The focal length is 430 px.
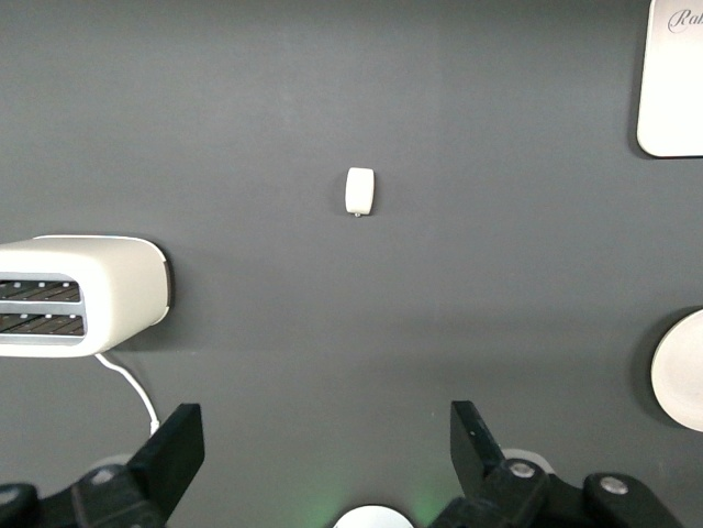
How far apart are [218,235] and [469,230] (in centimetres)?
37.2

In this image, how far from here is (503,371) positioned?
0.65 m

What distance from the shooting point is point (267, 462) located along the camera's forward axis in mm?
703

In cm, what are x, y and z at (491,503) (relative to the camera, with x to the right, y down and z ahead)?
(2.9, 5.0, 9.0)

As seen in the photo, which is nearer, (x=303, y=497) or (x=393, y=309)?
(x=393, y=309)

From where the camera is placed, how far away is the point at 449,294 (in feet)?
2.08

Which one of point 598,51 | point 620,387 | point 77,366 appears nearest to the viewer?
point 598,51

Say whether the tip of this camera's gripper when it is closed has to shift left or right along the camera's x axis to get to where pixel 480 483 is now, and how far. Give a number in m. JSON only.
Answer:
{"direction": "right", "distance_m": 0.043}

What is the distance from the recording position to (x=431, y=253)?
2.051 ft

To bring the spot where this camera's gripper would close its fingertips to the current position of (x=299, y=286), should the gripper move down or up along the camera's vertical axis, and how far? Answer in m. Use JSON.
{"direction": "up", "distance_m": 0.035}

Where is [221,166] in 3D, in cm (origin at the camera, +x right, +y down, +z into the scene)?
(-19.5, -14.8, 61.8)

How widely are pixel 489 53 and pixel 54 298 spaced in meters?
0.64

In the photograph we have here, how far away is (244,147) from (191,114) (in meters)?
0.09

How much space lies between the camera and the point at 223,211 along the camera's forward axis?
2.069 feet

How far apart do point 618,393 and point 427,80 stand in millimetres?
547

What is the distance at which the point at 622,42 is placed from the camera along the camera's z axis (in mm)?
559

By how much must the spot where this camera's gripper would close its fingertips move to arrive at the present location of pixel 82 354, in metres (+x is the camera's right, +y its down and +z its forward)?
(-0.322, 0.043, 0.351)

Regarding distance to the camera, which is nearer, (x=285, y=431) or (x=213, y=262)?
(x=213, y=262)

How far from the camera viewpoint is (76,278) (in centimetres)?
48.4

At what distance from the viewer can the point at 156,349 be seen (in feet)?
2.22

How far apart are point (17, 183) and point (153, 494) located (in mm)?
720

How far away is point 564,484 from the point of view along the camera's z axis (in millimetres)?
109

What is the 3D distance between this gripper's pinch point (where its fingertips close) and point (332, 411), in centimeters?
54.2

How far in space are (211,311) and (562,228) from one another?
0.54 metres

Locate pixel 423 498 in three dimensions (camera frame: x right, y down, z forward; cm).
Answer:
(11.3, 37.9, 69.8)

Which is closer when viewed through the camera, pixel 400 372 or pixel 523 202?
pixel 523 202

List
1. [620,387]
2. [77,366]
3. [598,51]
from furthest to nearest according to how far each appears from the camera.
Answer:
[77,366], [620,387], [598,51]
